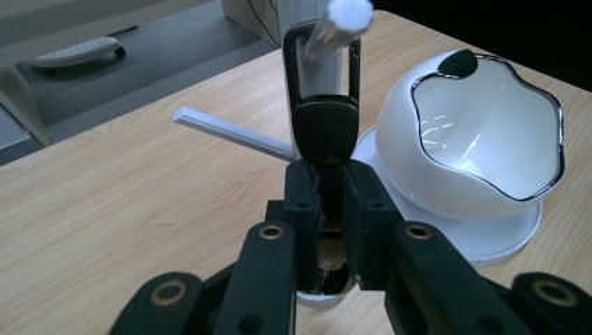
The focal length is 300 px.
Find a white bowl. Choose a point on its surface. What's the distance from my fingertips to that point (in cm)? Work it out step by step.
Where the fingertips would meet: at (322, 187), depth ≈ 11.4 cm
White bowl: at (469, 126), depth ≈ 27.3 cm
Ahead = object depth - fingertip depth = 27.3 - 11.4 = 15.9 cm
Right of the fingertips ≈ 14.7 cm
Down from the fingertips ≈ -4.5 cm
Distance = sqrt(ahead^2 + right^2 + down^2) = sqrt(15.9^2 + 14.7^2 + (-4.5)^2) = 22.1 cm
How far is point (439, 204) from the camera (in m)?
0.216
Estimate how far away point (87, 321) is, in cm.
22.0
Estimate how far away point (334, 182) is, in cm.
10.5
